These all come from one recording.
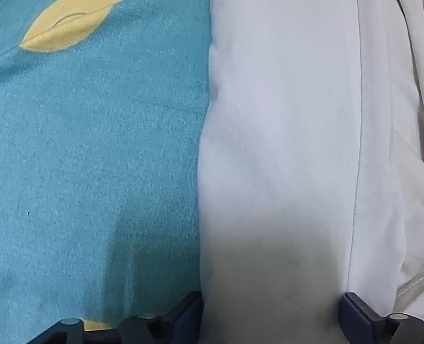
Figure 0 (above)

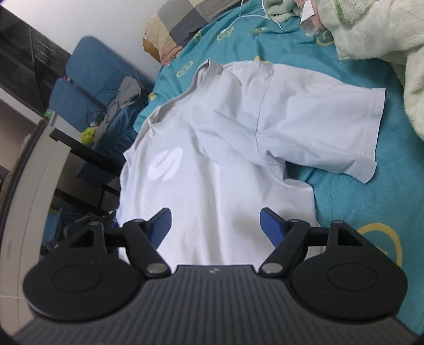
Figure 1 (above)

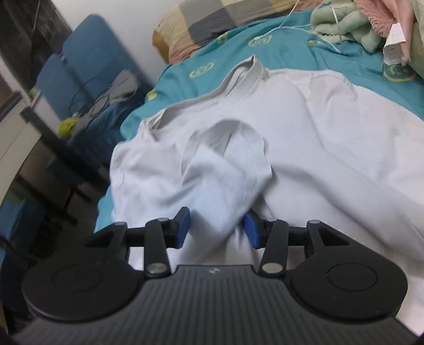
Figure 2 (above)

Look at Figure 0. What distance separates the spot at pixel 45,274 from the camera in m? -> 0.173 metres
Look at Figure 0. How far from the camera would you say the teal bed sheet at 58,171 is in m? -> 0.189 metres
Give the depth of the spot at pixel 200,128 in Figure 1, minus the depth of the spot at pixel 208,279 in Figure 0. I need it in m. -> 0.133 metres
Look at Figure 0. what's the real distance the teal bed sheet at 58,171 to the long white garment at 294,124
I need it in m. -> 0.131 metres
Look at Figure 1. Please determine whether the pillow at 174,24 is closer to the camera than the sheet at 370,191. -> no
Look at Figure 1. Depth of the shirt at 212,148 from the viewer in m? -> 0.265 metres
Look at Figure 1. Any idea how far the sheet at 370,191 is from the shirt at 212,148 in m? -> 0.200 metres
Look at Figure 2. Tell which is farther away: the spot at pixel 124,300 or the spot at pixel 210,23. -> the spot at pixel 210,23
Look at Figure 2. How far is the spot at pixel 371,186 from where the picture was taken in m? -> 0.095 metres
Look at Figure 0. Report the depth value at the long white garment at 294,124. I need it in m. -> 0.163 metres
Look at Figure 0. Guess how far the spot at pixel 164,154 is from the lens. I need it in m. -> 0.197 metres
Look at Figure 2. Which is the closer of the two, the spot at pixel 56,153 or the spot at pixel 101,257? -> the spot at pixel 101,257
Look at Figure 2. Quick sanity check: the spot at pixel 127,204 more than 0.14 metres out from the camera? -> yes
